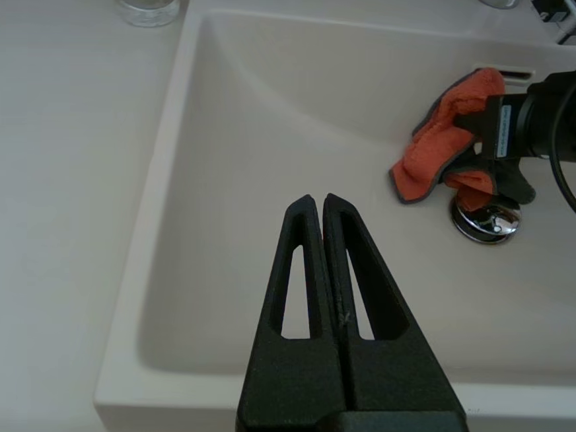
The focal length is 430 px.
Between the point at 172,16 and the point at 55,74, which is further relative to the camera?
the point at 172,16

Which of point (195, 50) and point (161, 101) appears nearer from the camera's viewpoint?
point (195, 50)

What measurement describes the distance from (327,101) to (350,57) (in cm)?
4.8

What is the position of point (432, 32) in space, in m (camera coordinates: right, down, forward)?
(0.136, -0.172, 0.403)

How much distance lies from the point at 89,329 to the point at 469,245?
0.346m

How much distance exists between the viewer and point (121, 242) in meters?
0.307

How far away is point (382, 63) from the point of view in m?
0.420

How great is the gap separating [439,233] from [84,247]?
0.322 meters

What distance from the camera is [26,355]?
257mm

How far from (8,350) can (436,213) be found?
15.14 inches

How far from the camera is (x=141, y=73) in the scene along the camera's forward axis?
1.340 feet

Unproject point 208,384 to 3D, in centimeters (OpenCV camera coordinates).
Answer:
(-3.7, 7.8, 19.3)

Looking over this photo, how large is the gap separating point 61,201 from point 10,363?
12.1cm

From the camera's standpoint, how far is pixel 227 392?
0.192m

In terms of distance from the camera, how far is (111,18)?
1.473 feet

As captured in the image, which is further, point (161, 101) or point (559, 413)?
point (161, 101)

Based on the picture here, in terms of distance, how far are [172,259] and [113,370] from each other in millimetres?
78

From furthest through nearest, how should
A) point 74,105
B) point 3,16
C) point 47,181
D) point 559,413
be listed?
point 3,16 → point 74,105 → point 47,181 → point 559,413

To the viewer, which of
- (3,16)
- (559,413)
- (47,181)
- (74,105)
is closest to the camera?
(559,413)

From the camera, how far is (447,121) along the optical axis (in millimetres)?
399

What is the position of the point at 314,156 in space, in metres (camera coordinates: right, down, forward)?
(0.028, -0.062, 0.444)

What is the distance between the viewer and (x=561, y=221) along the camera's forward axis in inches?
17.30

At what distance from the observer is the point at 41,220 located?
309 mm
